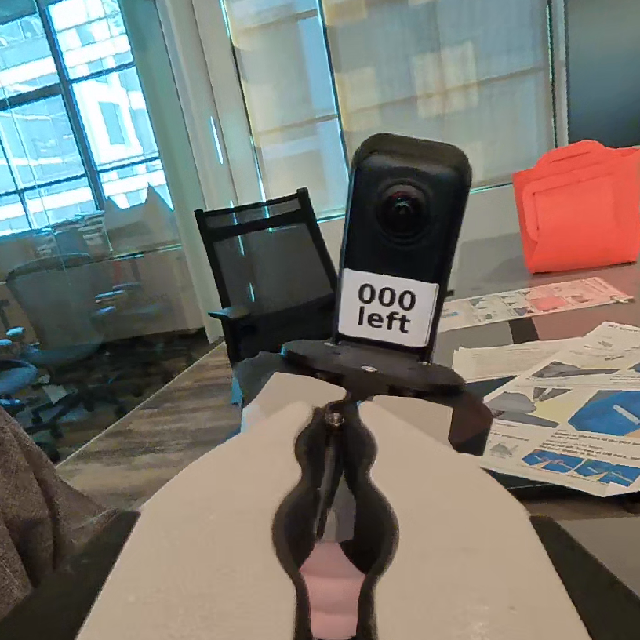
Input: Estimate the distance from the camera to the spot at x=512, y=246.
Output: 2.46 metres
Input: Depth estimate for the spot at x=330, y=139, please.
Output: 5.16 metres
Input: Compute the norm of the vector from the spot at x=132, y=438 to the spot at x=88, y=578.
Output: 3.46 metres
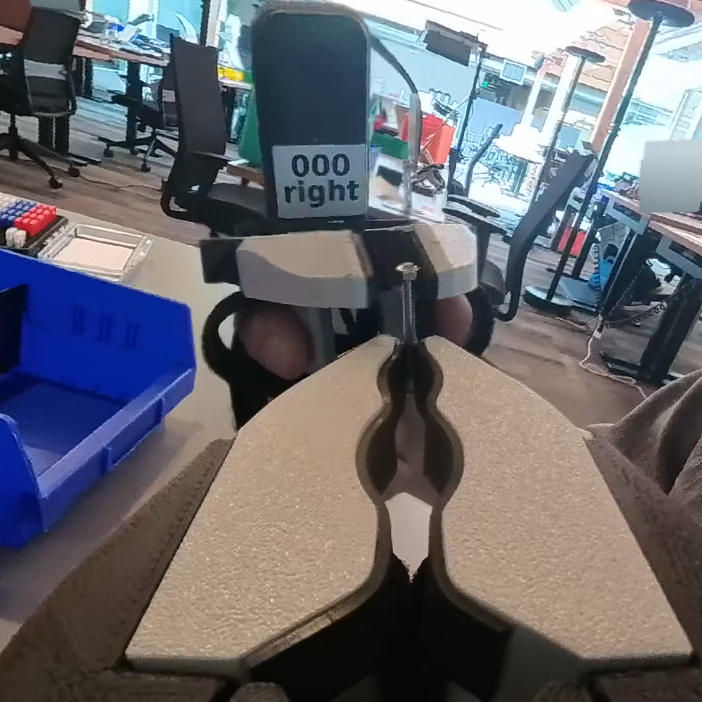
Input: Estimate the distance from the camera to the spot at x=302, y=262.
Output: 0.14 metres
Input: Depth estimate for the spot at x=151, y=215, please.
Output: 3.79 metres
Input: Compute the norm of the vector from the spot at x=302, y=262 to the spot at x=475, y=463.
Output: 0.07 metres
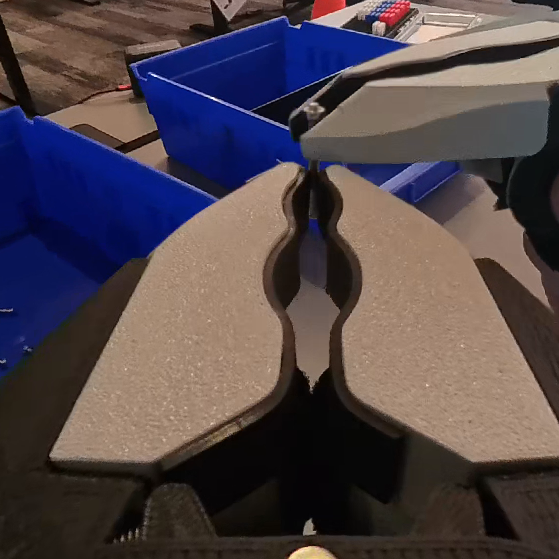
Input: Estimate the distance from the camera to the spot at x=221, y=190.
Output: 0.52 metres
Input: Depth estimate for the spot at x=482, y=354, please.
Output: 0.08 metres
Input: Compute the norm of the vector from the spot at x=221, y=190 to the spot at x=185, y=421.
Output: 0.46 metres
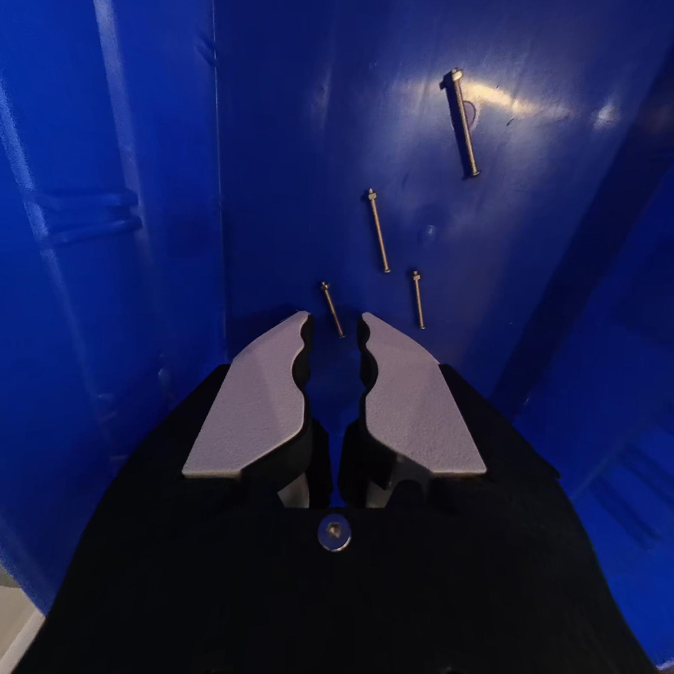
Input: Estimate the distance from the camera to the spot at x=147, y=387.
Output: 0.09 metres
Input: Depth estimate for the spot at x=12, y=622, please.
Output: 1.42 metres
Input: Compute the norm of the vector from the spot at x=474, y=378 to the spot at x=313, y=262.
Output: 0.12 metres
